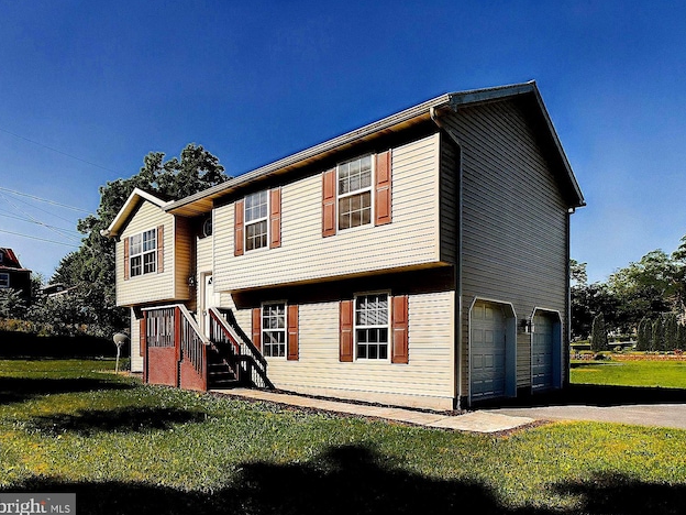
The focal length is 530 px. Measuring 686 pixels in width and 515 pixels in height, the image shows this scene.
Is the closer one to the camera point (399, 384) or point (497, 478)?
point (497, 478)

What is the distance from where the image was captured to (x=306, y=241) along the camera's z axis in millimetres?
11873

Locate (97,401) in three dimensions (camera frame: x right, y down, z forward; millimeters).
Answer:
(-4663, 2721, 10045)

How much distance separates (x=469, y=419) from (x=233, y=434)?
12.8 ft

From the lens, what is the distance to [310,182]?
11.9m

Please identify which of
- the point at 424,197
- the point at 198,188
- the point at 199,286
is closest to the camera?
the point at 424,197

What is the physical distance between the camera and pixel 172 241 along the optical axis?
16.6 m

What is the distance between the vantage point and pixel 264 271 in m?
12.9

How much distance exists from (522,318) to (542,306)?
1.44m

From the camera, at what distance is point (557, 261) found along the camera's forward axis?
14630mm

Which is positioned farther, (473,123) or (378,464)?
(473,123)

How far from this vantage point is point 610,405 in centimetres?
1093

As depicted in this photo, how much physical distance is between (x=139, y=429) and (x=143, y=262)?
38.1ft

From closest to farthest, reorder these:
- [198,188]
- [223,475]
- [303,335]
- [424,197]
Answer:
[223,475], [424,197], [303,335], [198,188]

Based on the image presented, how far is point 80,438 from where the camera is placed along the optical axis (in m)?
6.97

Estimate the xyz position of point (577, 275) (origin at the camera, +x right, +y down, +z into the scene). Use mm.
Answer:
(25008, 1928, 56523)

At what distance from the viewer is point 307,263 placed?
11764 mm

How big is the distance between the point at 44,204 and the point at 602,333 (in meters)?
43.1

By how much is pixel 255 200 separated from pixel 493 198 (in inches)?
228

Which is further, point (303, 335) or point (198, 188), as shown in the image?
point (198, 188)

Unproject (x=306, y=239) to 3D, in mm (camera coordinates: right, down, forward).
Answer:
(-827, -408, 11881)

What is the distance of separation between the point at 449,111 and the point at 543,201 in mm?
5421

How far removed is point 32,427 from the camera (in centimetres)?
765
